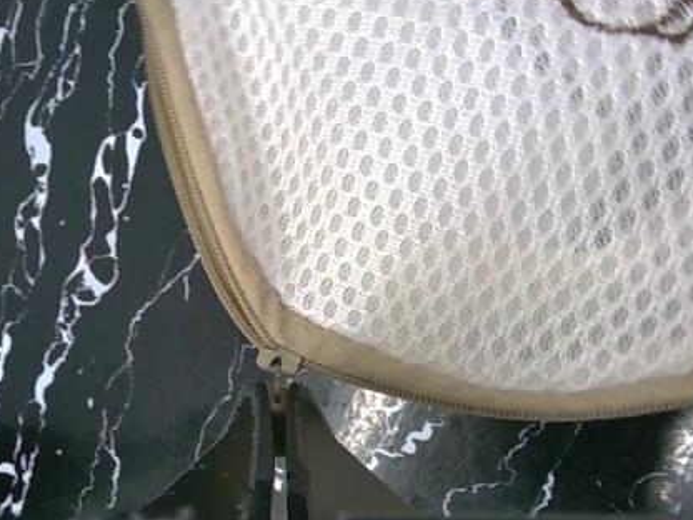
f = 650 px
Q1. The point at (358, 445) is it farther from camera than the point at (72, 324)? Return a boolean.
A1. False

Q2. Checking: how far is the point at (19, 165) from my camera right now? Roughly is fine. Reply in plain English.
A2. Close to 0.31 metres.

Q3. Tell me the distance from the camera to the point at (545, 272). Roughly is fine. Reply in plain English.
A3. Around 0.12 metres.

